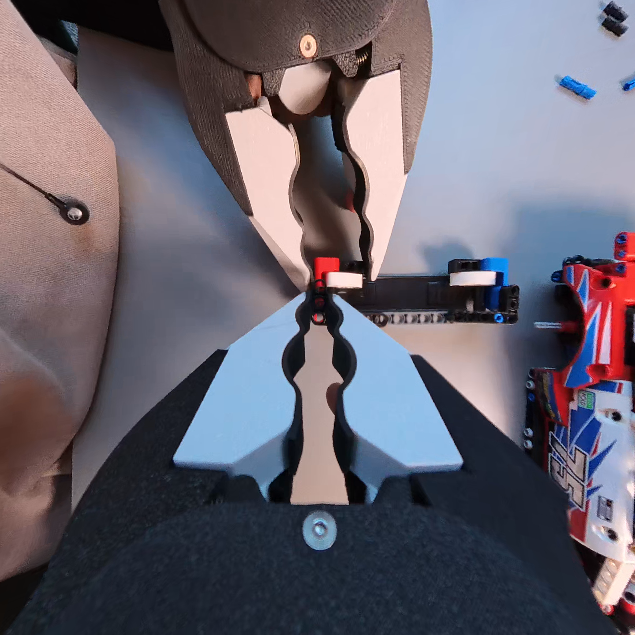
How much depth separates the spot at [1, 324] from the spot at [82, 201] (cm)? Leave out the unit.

2.8

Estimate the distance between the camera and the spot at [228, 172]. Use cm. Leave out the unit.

12.8

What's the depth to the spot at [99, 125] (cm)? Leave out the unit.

17.4

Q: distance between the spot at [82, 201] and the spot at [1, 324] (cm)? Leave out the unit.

7.5

